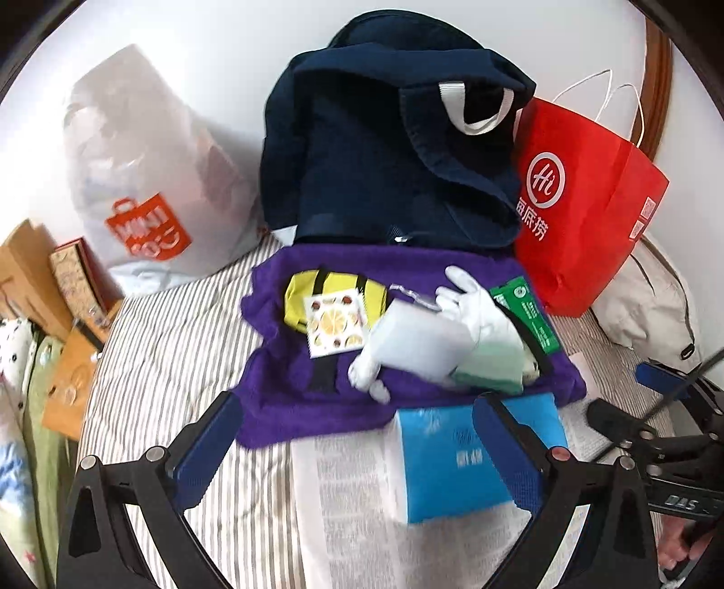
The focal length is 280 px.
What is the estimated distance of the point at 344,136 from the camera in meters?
0.315

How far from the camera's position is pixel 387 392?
0.252 metres

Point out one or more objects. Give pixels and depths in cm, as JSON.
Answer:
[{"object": "striped bed cover", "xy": [163, 345], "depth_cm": 27.5}]

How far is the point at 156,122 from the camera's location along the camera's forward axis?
151mm

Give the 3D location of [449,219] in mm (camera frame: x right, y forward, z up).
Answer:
(131, 365, 136)

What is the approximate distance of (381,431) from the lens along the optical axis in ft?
0.780

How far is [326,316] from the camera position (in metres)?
0.285

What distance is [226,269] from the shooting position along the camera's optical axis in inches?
14.10

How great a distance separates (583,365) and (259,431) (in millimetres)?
399

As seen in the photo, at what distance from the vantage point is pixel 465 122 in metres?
0.231

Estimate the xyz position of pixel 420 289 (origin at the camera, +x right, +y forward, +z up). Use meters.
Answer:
(0.080, 0.346, 0.032)

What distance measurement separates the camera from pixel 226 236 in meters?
0.324

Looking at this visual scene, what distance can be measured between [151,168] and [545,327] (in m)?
0.461

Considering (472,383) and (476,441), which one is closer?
(476,441)

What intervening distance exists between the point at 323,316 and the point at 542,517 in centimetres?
26.0

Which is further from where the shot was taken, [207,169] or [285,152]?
[285,152]

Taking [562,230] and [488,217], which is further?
[488,217]

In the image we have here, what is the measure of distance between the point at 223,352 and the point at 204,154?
22.3cm
